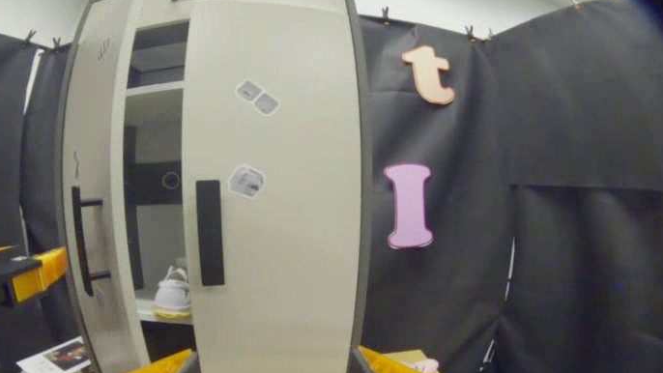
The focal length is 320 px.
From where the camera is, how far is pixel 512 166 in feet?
3.454

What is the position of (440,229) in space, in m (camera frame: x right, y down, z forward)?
(0.394, 0.158, 1.057)

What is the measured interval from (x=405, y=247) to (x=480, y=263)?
334 millimetres

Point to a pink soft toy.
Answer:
(420,365)

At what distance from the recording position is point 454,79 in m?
1.080

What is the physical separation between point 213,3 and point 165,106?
275 mm

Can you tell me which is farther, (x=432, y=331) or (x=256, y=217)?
(x=432, y=331)

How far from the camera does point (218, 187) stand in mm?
365

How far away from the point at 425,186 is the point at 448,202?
0.367 ft

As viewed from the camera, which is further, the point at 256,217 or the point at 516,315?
the point at 516,315

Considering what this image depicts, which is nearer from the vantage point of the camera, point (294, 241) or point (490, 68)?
point (294, 241)

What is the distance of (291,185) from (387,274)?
2.415ft

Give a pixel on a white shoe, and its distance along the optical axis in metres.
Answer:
(173, 295), 0.433 metres

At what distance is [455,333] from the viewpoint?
41.78 inches

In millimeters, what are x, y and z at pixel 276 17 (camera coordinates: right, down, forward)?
(-67, -309, 423)

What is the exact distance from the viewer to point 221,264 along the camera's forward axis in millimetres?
365

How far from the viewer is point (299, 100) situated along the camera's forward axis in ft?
1.421

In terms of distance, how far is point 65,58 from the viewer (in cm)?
76.3

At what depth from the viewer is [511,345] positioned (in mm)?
962
